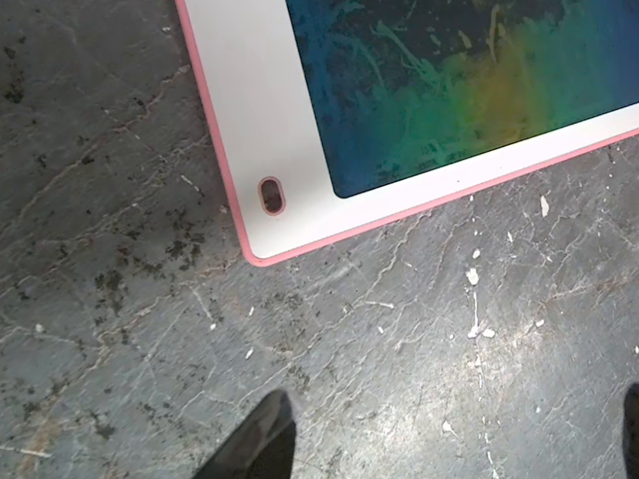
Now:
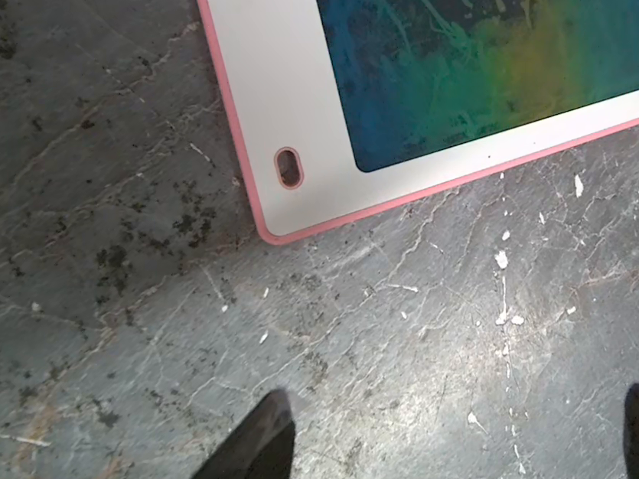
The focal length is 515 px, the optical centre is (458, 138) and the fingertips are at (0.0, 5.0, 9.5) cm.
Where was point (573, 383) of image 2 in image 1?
[543, 392]
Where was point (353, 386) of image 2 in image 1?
[333, 398]
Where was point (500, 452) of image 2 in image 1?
[474, 459]
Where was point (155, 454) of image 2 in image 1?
[148, 464]
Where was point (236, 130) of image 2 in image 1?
[223, 162]
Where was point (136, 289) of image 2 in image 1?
[131, 310]
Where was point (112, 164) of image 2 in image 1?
[110, 195]
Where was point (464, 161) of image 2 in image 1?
[435, 185]
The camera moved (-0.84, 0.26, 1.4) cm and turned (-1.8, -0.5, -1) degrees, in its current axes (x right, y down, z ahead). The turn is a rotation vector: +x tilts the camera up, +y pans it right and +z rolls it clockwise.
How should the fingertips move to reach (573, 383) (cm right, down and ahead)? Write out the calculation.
Match in image 1: (543, 392)
Lens distortion: small
Without the rotation = (543, 392) rotated by (1.8, 0.5, 1) degrees = (542, 374)
Shift in x = 542 - 573 = -31 px
Pixels from centre = 542 - 458 = 84 px
Depth = (focal length * move right - pixels from centre * move ahead) / shift = (515 * (-0.84) - 84 * 1.4) / (-31) = (-432.6 - 117.6) / (-31) = -550.2 / (-31) = 17.7 cm
Right of the camera ~ 4.0 cm
Down from the camera ~ 8.0 cm
Offset = (right, down, depth) - fingertips = (4.0, 8.0, 17.7) - (0.0, 5.0, 9.5) = (4.0, 3.0, 8.2) cm
Between the fingers? no
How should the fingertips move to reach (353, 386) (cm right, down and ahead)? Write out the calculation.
Match in image 1: (333, 398)
Lens distortion: small
Without the rotation = (333, 398) rotated by (1.8, 0.5, 1) degrees = (335, 375)
Shift in x = 335 - 353 = -18 px
Pixels from centre = 335 - 458 = -123 px
Depth = (focal length * move right - pixels from centre * move ahead) / shift = (515 * (-0.84) - (-123) * 1.4) / (-18) = (-432.6 - (-172.2)) / (-18) = -260.4 / (-18) = 14.5 cm
Right of the camera ~ -3.0 cm
Down from the camera ~ 6.6 cm
Offset = (right, down, depth) - fingertips = (-3.0, 6.6, 14.5) - (0.0, 5.0, 9.5) = (-3.0, 1.6, 5.0) cm
Between the fingers? no
